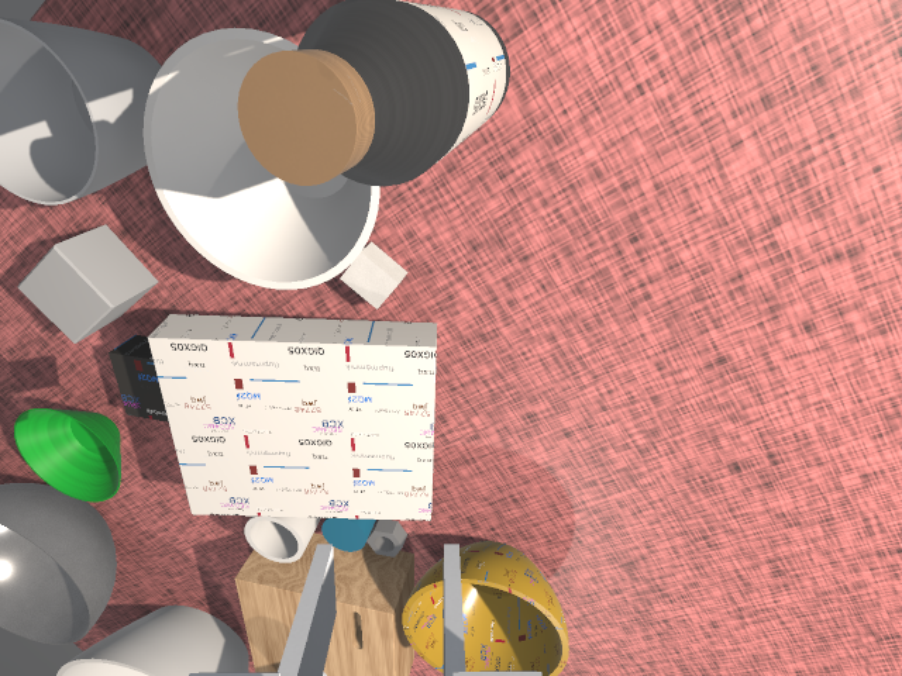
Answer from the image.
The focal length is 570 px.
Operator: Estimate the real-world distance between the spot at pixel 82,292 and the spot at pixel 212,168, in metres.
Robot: 0.125
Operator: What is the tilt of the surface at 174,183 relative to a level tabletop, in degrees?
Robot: 64
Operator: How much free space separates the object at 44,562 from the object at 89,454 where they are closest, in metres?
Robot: 0.024
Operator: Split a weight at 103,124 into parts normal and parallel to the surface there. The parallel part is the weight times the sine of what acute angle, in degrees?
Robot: 89
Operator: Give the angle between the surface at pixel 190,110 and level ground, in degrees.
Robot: 62
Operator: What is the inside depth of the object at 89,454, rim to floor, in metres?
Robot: 0.028
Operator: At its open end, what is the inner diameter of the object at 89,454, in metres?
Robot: 0.088
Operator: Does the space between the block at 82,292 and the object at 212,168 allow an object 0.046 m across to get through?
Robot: Yes
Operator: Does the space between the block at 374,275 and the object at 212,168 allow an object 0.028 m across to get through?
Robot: No
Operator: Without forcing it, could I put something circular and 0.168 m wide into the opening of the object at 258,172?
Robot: No
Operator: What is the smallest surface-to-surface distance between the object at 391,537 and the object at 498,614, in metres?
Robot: 0.028
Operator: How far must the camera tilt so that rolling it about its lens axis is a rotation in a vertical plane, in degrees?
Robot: 59
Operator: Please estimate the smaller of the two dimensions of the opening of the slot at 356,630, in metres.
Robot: 0.008
